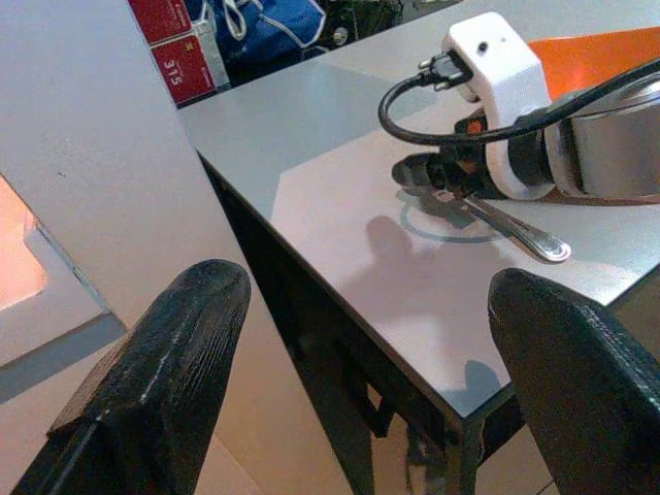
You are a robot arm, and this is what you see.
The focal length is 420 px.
In the real scene, pixel (600, 408) and pixel (629, 190) are separated by 173 millimeters, point to point.
Out of pixel (317, 251) and pixel (189, 67), the one further from the camera is pixel (189, 67).
Relative to the camera, pixel (600, 408) sits at a depth of 62 millimeters.
The straight-line distance between pixel (374, 263) and pixel (189, 67) is 599 millimeters.
Pixel (565, 321) and pixel (629, 190) differ in depth, and the closer of them is pixel (565, 321).
In this image, the depth of pixel (24, 128) is roughly 197 millimeters.
